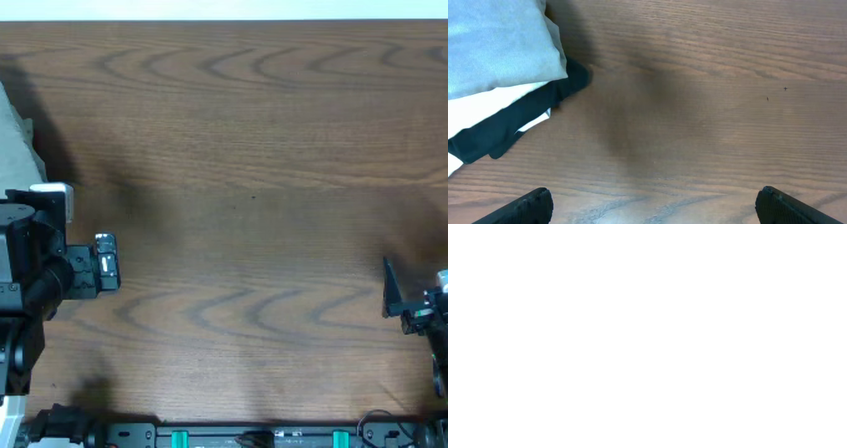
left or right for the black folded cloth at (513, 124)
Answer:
left
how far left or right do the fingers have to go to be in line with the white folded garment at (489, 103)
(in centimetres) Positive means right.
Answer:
-14.7
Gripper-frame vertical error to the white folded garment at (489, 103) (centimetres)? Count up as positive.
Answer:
0.2
